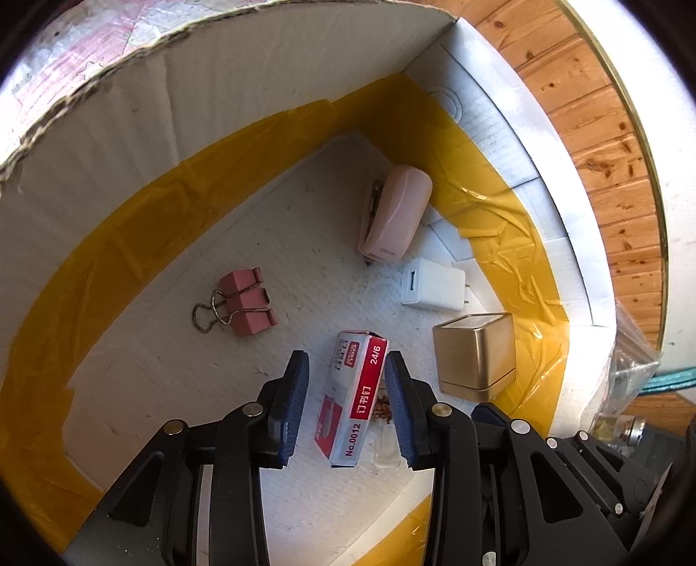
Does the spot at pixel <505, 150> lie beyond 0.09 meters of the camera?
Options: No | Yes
Yes

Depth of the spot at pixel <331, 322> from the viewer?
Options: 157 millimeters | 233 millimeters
157 millimeters

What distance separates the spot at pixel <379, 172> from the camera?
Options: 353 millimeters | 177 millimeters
177 millimeters

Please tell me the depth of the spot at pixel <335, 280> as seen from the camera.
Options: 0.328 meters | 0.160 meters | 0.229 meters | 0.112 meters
0.160 meters

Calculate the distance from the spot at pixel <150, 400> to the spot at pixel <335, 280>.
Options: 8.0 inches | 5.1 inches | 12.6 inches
5.1 inches

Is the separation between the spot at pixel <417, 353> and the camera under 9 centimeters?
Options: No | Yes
No

